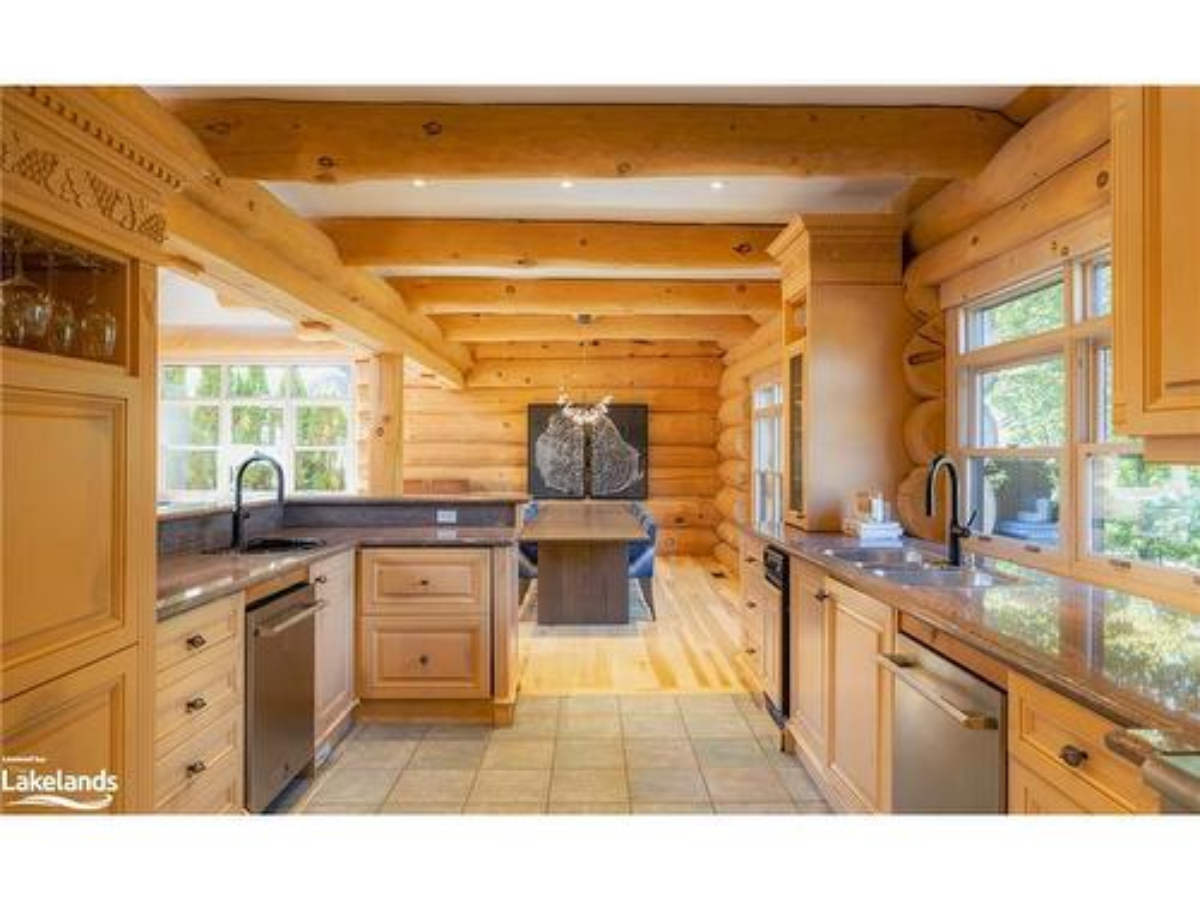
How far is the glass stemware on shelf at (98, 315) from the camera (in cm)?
162.0
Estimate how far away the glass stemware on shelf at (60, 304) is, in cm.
159.4
